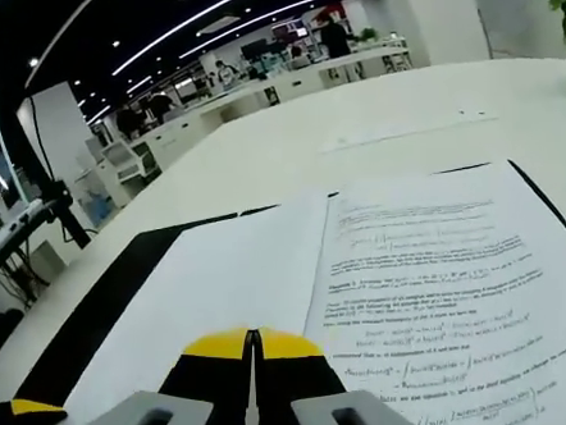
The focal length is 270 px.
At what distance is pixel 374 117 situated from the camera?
0.44 metres

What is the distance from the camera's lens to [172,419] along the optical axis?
46mm

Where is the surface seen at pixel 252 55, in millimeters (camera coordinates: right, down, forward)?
(-524, -3209, 4851)

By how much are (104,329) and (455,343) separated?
274mm

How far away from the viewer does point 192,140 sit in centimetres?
243.2

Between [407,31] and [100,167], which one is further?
[100,167]

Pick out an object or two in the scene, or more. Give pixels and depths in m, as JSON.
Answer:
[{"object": "printed page", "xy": [455, 286], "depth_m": 0.122}]

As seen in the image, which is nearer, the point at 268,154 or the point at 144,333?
the point at 144,333

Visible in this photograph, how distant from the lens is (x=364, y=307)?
0.447 feet

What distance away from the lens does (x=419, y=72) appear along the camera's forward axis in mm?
682

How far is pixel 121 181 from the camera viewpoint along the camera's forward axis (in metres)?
2.81

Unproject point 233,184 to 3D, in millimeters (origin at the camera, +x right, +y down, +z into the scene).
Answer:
(-72, -40, 390)

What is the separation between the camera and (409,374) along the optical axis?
95mm

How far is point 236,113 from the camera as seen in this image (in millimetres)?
3077

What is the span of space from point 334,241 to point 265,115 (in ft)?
2.29

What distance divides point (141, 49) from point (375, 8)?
5.30 meters

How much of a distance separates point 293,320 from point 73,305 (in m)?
0.30

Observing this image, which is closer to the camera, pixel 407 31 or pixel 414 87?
pixel 414 87
